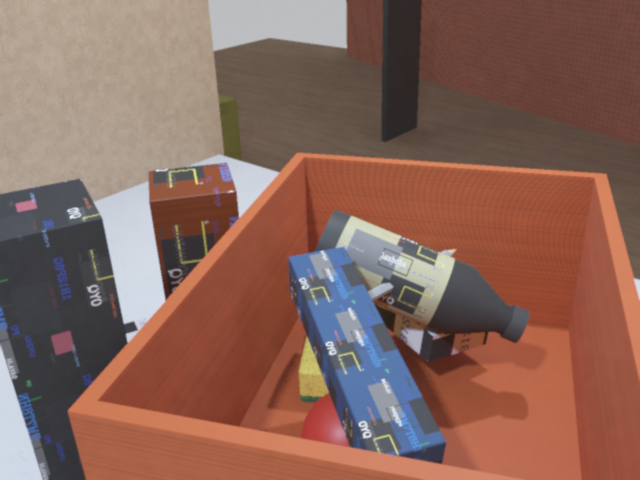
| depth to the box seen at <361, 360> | 42.9cm |
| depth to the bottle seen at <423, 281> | 54.0cm |
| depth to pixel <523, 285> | 67.1cm |
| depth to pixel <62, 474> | 44.5cm |
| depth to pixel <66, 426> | 43.2cm |
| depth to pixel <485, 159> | 339.6cm |
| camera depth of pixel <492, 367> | 62.7cm |
